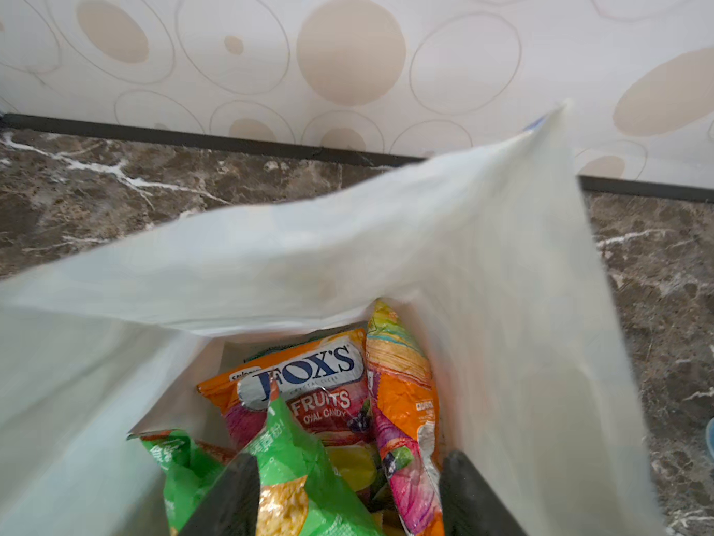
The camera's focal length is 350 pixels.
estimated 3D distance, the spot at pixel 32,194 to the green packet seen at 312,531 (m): 0.433
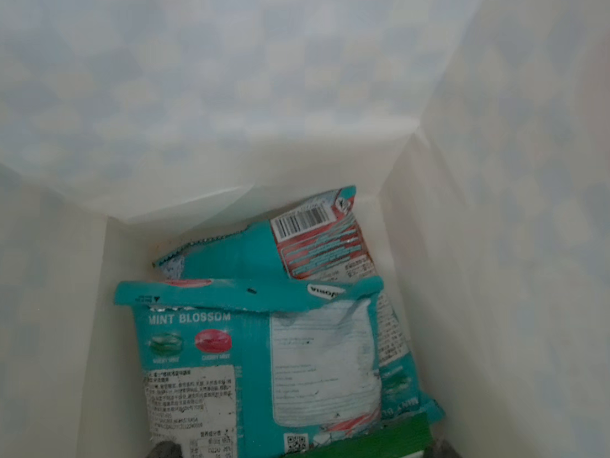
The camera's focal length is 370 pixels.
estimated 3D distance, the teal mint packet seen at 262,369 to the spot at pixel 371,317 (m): 0.063
